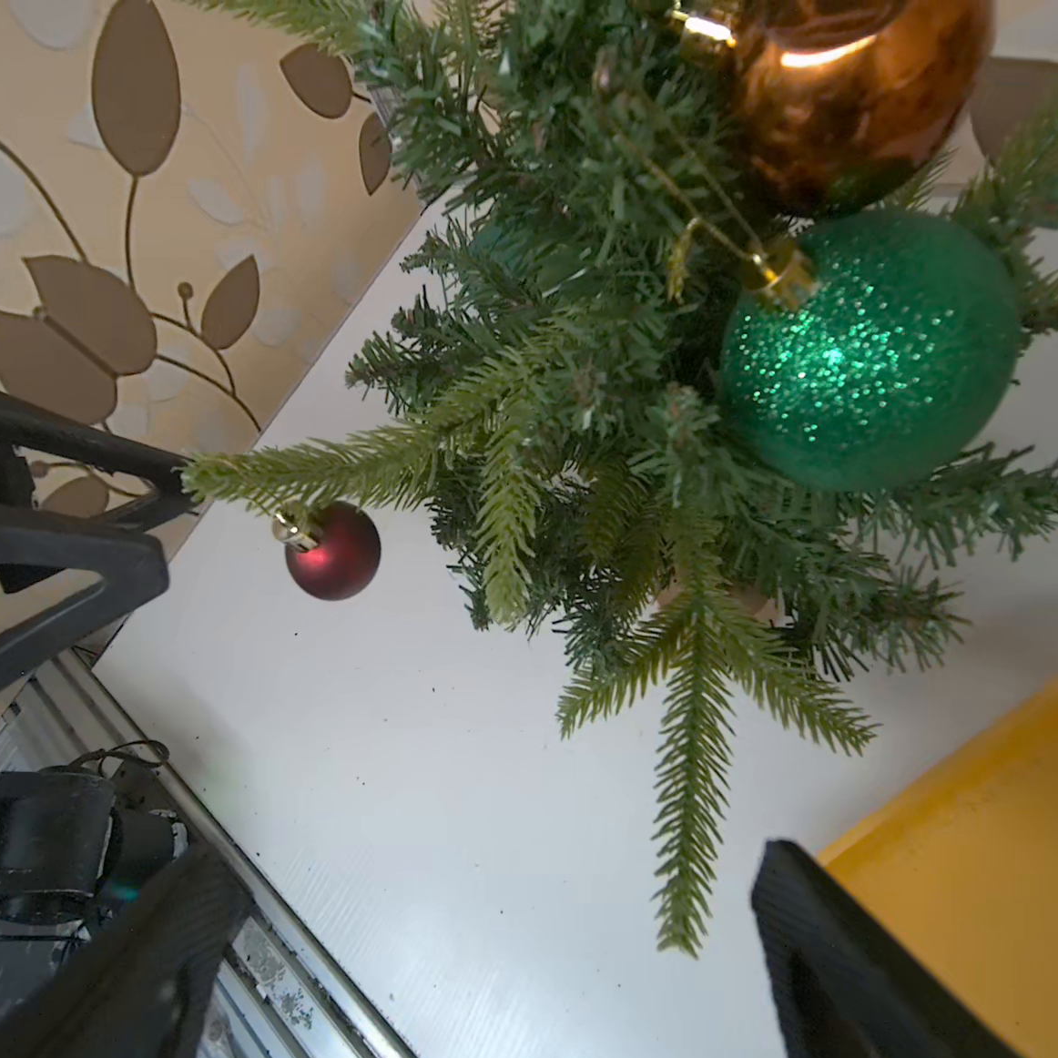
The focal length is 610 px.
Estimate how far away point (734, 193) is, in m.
0.12
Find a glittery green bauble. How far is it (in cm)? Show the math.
Pixel: (865, 384)
Edge pixels: (817, 293), (965, 444)
Size in pixels = sqrt((965 - 817)**2 + (444 - 293)**2) = 211 px
Actual size ~ 4.3 cm
Depth = focal length * actual size / size in pixels = 610 * 4.3 / 211 = 12.4 cm
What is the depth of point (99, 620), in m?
0.18
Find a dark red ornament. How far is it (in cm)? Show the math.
Pixel: (330, 582)
Edge pixels: (287, 564), (379, 540)
Size in pixels = sqrt((379 - 287)**2 + (564 - 540)**2) = 95 px
Actual size ~ 2.6 cm
Depth = focal length * actual size / size in pixels = 610 * 2.6 / 95 = 16.7 cm
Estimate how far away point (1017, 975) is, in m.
0.28
